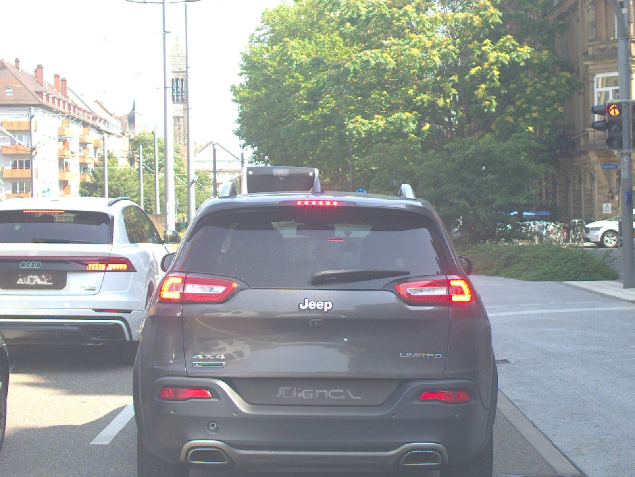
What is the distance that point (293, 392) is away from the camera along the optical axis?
640 cm

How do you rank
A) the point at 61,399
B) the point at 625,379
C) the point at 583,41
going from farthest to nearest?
the point at 583,41
the point at 625,379
the point at 61,399

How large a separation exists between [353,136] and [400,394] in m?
60.6

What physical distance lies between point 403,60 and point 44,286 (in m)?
50.4

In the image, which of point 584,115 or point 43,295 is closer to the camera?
point 43,295

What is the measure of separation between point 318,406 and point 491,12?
188ft

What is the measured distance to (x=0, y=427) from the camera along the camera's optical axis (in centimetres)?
817

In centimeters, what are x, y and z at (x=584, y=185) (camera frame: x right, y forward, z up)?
(1364, 6960, 271)

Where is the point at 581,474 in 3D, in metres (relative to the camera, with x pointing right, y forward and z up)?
(1.57, 8.10, -1.39)

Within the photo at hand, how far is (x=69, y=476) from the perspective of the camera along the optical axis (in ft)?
26.1

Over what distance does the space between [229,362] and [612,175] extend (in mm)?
57409

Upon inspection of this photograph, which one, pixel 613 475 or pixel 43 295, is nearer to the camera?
pixel 613 475

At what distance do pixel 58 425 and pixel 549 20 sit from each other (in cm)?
6197

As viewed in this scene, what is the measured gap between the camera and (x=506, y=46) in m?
63.2

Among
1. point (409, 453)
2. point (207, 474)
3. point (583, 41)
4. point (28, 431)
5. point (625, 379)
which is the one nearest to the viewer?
point (409, 453)

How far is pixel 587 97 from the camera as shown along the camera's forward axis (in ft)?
224

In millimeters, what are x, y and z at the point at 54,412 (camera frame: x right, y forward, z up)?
(-1979, 10244, -1302)

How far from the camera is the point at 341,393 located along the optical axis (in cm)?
639

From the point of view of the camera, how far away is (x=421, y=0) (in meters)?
64.5

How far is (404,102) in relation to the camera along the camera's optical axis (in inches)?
2546

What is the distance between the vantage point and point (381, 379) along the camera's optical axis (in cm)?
634

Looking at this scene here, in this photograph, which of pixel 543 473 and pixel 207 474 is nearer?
pixel 207 474

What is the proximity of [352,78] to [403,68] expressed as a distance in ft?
10.0
